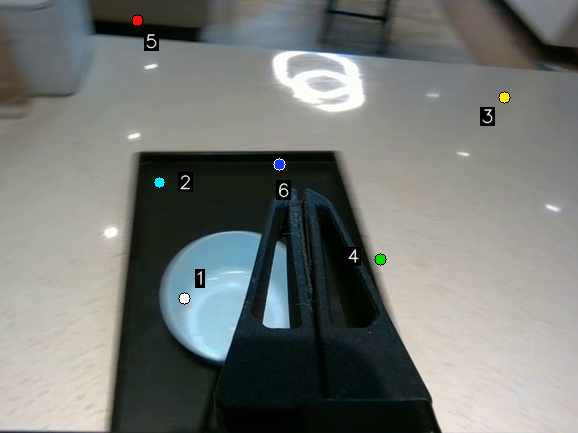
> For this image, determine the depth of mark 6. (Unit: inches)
around 20.2 inches
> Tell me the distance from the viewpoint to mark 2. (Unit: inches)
around 17.9 inches
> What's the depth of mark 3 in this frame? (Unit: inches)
around 29.3 inches
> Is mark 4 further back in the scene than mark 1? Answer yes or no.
yes
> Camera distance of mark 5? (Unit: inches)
around 76.7 inches
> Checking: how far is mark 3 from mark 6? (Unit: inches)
around 19.0 inches
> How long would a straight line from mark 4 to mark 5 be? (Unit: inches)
around 78.3 inches
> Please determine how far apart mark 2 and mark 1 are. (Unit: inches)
around 6.2 inches
